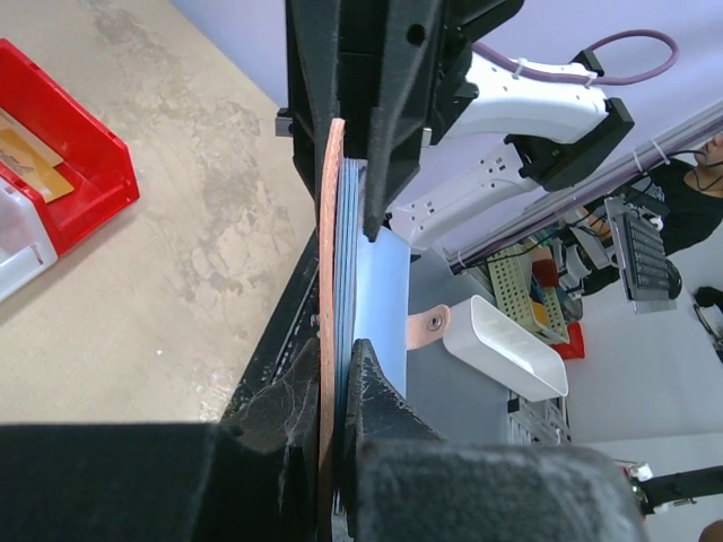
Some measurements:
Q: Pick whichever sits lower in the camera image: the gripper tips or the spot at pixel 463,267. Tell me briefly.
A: In the camera image, the gripper tips appear lower than the spot at pixel 463,267.
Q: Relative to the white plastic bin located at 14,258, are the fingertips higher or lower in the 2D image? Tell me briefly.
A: The fingertips are lower in the 2D image.
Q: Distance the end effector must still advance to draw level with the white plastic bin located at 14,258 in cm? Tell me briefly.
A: The white plastic bin located at 14,258: 18.6 cm.
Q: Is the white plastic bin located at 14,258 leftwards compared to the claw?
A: yes
